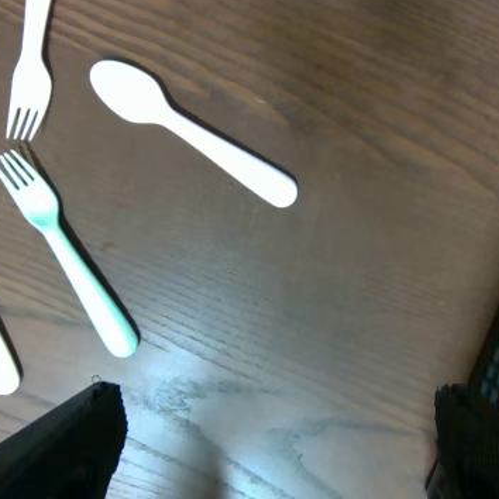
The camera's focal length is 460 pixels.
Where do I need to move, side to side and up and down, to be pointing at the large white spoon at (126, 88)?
left: 4.0 inches, up: 1.3 inches
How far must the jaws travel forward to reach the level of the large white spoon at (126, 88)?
10.1 inches
